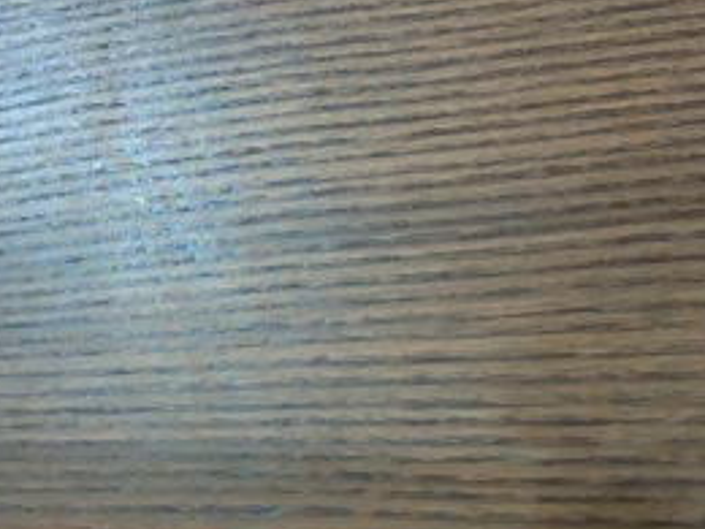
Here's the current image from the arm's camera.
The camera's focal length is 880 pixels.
Work out how far the spot at pixel 145,335 is from the camera's viewpoint.
[1] 0.067 m
[2] 0.094 m
[3] 0.132 m
[4] 0.048 m
=> 3
Give an estimate of the distance between the spot at pixel 145,335 and the spot at pixel 516,4.
[1] 0.070 m
[2] 0.111 m
=> 1
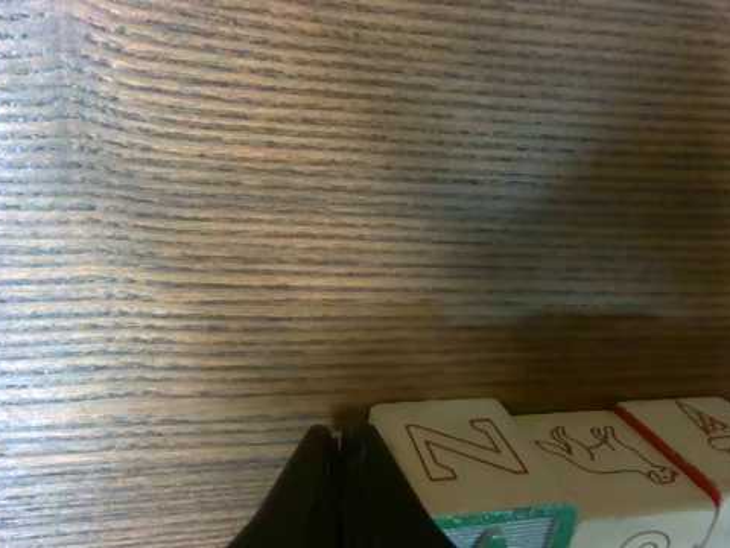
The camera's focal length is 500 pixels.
Work out how far the spot at pixel 715,248 is from the camera's viewpoint.
[1] 0.109 m
[2] 0.304 m
[3] 0.509 m
[4] 0.182 m
=> 1
Give an estimate of the distance between the spot at pixel 715,248 and the spot at pixel 695,43.
[1] 0.025 m
[2] 0.043 m
[3] 0.014 m
=> 2
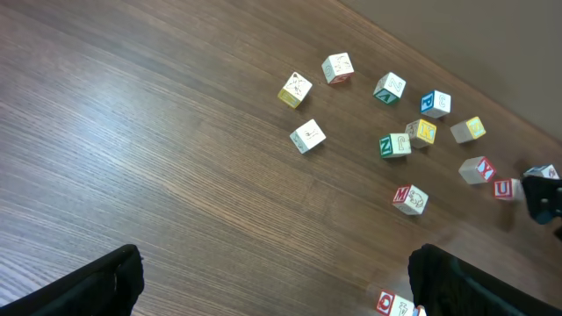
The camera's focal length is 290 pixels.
Work out how far the spot at pixel 474,269 is from the camera's viewpoint.
[1] 0.036 m
[2] 0.009 m
[3] 0.018 m
[4] 0.073 m
=> 4
Give an estimate of the distance between the spot at pixel 497,236 and the spot at pixel 18,263.
[1] 0.339 m
[2] 0.622 m
[3] 1.143 m
=> 2
